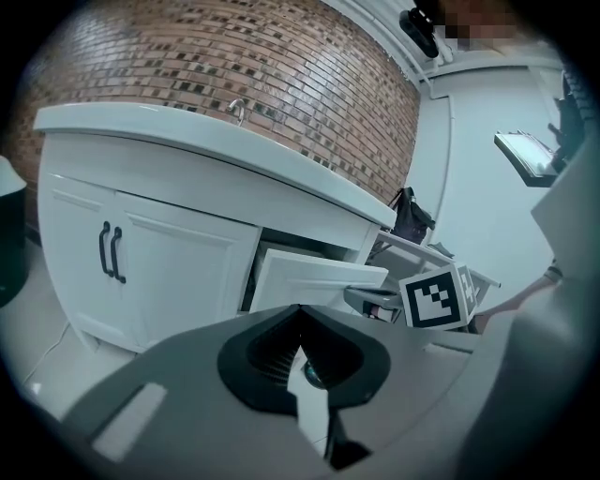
[request] distance from camera to the spot at pixel (x=211, y=130)? In inches, please. Use a full sentence.
[reply] Measured from the camera, the spot at pixel (x=211, y=130) is 6.0 inches away.
[request] camera to the spot at pixel (x=234, y=232) distance pls
In inches, please. Use a full sentence.
[reply] The distance between the camera and the spot at pixel (x=234, y=232) comes out to 9.7 inches.
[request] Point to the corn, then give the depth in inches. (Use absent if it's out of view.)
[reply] absent
[request] Depth reading at the open drawer? In inches, please. Use a full sentence. (Use absent if it's out of view.)
[reply] The depth of the open drawer is 8.4 inches.
